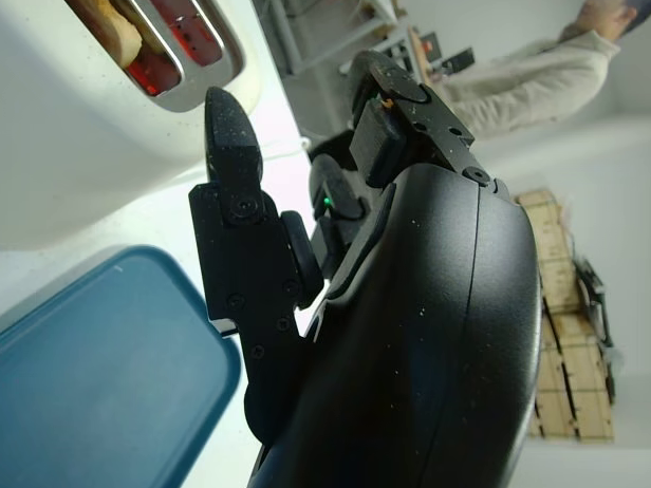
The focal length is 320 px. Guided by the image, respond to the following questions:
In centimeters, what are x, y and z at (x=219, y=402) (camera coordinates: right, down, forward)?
(-9.1, 13.6, 27.1)

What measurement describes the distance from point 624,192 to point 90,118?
386.5 cm

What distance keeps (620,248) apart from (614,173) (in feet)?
2.186

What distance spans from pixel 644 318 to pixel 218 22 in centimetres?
404.8

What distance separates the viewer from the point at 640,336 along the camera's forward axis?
9.562ft

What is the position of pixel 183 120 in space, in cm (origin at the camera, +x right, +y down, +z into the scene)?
(-5.6, -4.9, 12.2)

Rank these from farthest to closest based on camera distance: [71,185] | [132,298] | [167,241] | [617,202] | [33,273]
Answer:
[617,202] → [167,241] → [132,298] → [33,273] → [71,185]

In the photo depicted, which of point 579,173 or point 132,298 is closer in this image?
point 132,298

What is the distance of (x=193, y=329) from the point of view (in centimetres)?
26.3

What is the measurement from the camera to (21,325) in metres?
0.168

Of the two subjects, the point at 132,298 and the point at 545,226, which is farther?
the point at 545,226

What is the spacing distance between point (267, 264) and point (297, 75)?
7.904 ft

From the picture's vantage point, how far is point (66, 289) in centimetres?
18.8

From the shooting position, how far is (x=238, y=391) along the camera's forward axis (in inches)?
11.38

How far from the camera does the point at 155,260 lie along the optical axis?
24.4cm

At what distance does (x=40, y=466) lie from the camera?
0.538 feet

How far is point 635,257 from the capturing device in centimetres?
283.8

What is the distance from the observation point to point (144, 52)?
13.0 centimetres

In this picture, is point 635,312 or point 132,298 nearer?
point 132,298

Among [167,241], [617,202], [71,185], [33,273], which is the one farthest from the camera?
[617,202]

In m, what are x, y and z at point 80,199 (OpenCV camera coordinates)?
(-0.115, -0.021, 0.144)

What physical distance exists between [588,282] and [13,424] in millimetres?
3701

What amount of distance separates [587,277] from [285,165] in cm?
340.4
